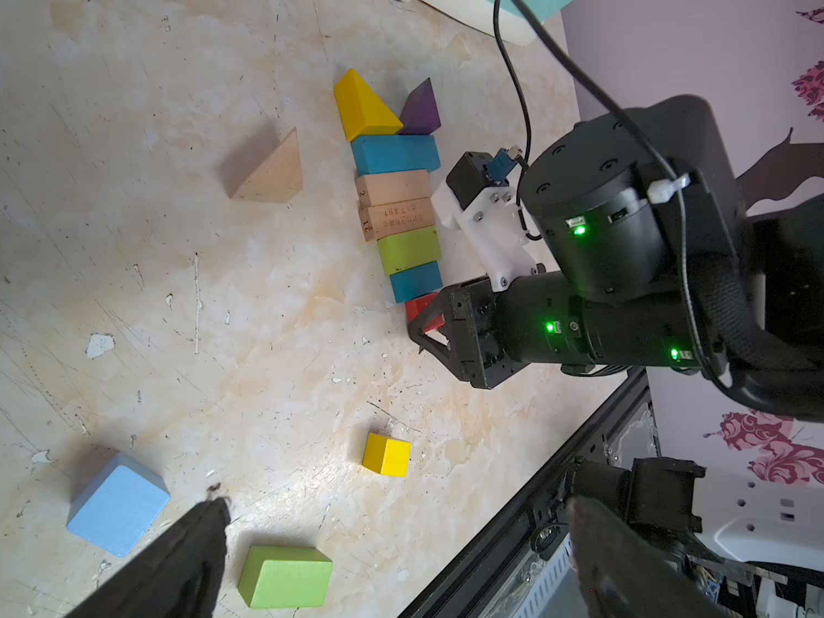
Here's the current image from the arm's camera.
[request] Fingertips to the yellow wedge at pixel (x=363, y=108): how far? Use inches.
[reply] Approximately 10.8 inches
[request] Quick one: lateral offset from the jaws to the purple wedge at pixel (x=422, y=108)? Use inches.
[reply] 1.1 inches right
[request] In gripper coordinates, how is the teal brick offset from the fingertips? Use inches.
[reply] 0.1 inches right, 2.4 inches up, 11.0 inches forward
